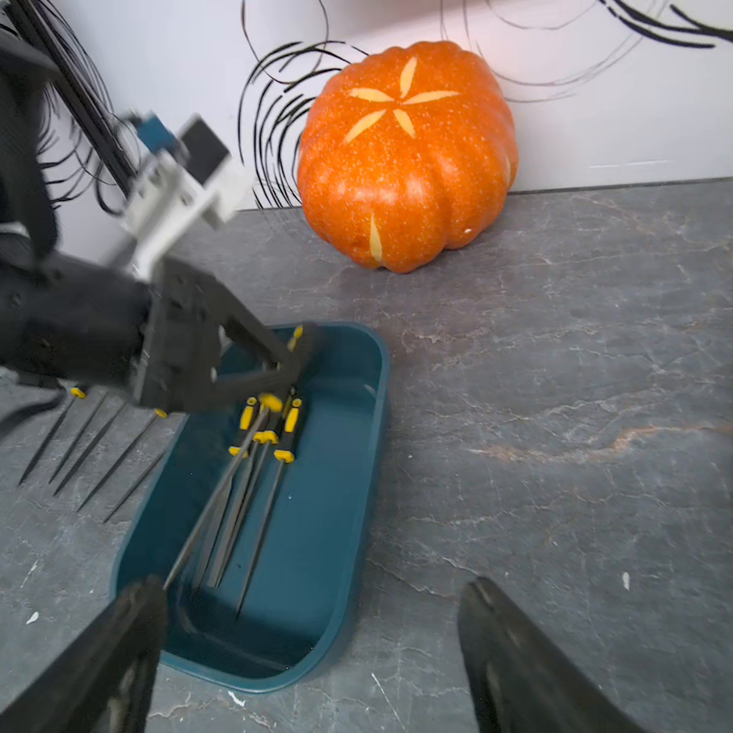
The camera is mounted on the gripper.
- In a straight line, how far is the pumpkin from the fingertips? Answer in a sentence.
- The gap is 14.8 inches.
